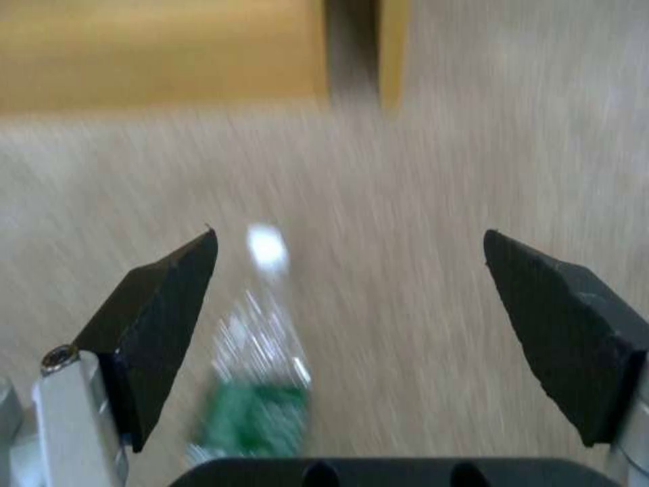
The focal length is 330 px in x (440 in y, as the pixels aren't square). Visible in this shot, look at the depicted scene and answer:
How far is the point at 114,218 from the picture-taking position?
1.362 ft

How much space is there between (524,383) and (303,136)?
337 millimetres

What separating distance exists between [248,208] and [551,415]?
13.62 inches

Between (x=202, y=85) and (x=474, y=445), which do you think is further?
(x=202, y=85)

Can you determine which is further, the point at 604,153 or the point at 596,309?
the point at 604,153

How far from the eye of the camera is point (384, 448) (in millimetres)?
276

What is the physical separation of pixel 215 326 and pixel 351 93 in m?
0.319

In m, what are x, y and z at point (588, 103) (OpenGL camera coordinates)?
(0.363, 0.148, -0.444)

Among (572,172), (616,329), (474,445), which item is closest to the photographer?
(616,329)

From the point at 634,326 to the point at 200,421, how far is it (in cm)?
30.3

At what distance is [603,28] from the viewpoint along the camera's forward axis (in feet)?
1.705

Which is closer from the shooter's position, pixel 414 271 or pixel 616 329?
pixel 616 329

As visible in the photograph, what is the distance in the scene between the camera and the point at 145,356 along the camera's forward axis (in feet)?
0.256

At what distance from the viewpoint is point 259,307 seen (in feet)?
1.124

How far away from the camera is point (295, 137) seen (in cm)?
45.5

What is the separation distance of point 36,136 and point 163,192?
0.255m

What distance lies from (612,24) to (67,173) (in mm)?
854

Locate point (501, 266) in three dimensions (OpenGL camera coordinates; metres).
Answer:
(0.061, -0.005, -0.113)

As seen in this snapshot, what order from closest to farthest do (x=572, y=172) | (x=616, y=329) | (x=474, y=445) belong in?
(x=616, y=329) → (x=474, y=445) → (x=572, y=172)

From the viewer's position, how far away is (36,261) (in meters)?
0.393

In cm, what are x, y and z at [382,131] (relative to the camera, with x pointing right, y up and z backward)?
(7.9, 11.8, -44.8)

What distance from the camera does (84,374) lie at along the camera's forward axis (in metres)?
0.065

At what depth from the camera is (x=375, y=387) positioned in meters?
0.298
